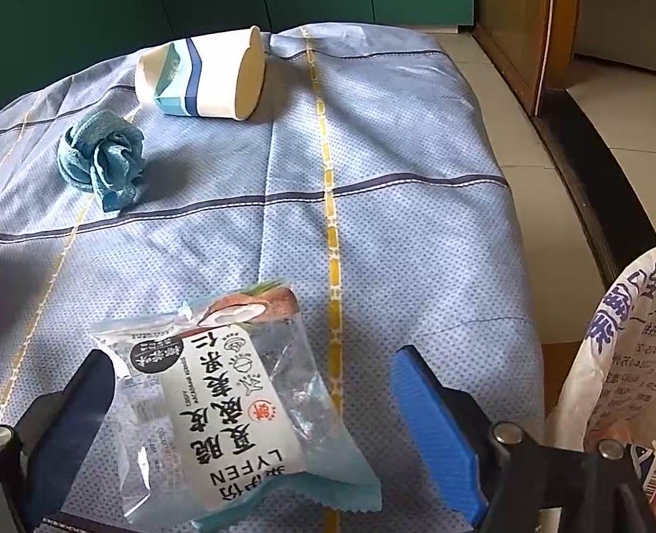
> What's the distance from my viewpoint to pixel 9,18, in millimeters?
582 millimeters.
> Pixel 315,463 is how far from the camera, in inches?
4.0 inches.
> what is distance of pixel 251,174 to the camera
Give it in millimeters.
221 millimeters.
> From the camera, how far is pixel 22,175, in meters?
0.246 meters.
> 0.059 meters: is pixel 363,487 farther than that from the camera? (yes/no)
Yes.
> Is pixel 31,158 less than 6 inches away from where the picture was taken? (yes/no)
No.
